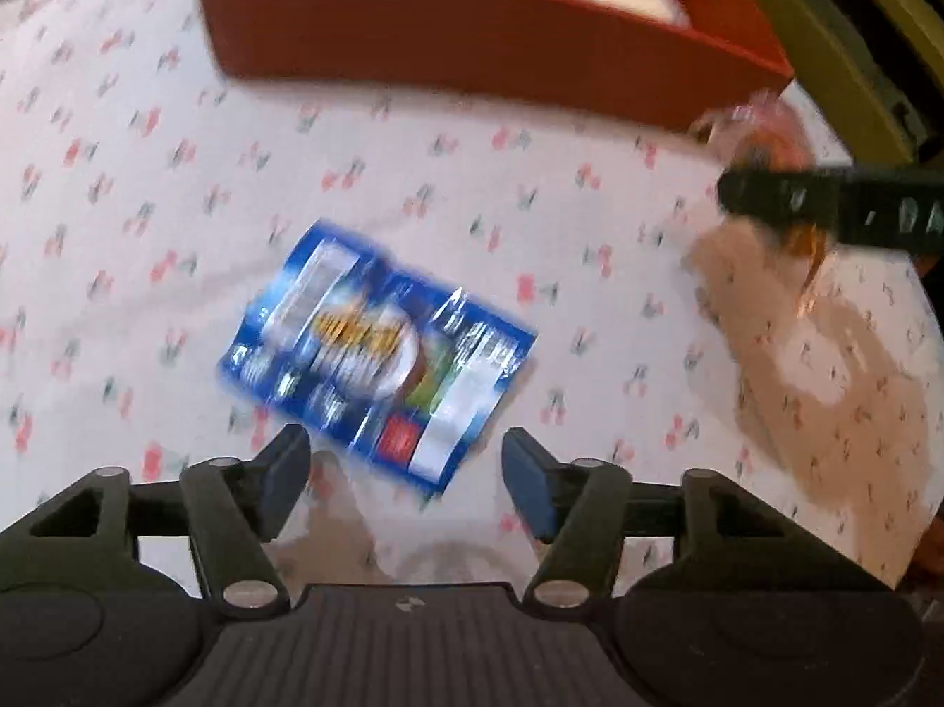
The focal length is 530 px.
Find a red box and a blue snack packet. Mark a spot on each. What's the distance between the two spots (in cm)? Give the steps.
Red box: at (408, 24), depth ~ 20.2 cm
Blue snack packet: at (381, 358), depth ~ 18.0 cm
Offset in the image plane ~ 14.0 cm
Depth offset = 20.2 - 18.0 = 2.2 cm
Distance = sqrt(offset in the image plane**2 + depth offset**2) = sqrt(14.0**2 + 2.2**2) = 14.2 cm
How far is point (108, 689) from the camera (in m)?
0.038
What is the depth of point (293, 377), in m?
0.175
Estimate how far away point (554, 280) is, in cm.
21.0
